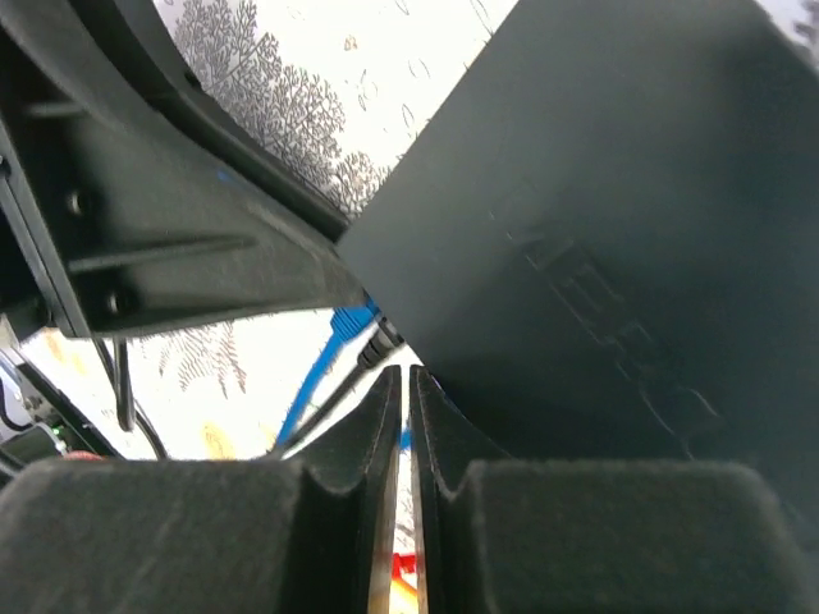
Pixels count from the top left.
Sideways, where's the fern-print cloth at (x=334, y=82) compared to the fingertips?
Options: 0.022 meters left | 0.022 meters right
0.022 meters left
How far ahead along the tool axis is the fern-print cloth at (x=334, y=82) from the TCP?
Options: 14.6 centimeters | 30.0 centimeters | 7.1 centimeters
7.1 centimeters
